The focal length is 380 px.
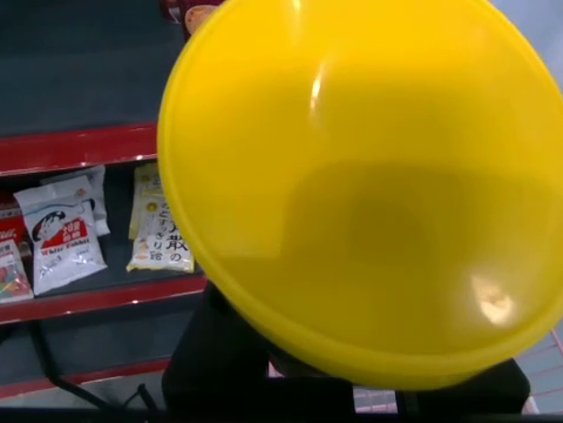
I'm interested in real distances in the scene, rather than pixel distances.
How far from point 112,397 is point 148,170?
69.5 centimetres

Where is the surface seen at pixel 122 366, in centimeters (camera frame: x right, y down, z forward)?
(-44.5, 43.4, 108.3)

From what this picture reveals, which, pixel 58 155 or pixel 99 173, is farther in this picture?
pixel 99 173

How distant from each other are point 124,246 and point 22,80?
0.417m

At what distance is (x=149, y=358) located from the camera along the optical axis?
3.567 ft

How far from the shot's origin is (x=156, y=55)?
1.596ft

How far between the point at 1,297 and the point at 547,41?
2.700 meters

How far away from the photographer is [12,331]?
1117 millimetres

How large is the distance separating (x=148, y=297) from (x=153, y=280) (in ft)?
0.139

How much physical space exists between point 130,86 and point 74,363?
94.1cm

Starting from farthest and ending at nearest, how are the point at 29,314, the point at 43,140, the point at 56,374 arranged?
the point at 56,374, the point at 29,314, the point at 43,140

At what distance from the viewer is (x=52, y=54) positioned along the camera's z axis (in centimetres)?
48.9

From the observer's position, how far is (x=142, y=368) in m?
1.095

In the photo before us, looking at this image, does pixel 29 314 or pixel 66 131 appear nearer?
pixel 66 131

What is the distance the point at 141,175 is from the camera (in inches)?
34.82

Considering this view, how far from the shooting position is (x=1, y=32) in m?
0.517

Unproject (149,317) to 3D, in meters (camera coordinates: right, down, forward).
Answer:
(-0.386, 0.313, 1.132)

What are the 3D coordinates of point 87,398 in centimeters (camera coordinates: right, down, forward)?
(-53.2, 51.4, 106.1)

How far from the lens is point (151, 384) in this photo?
1133 mm

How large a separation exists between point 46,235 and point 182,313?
47.2 centimetres

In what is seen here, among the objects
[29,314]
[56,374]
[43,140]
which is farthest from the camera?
[56,374]

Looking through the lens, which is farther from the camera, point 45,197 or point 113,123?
point 45,197

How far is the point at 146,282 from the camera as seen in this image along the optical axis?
77.0 centimetres
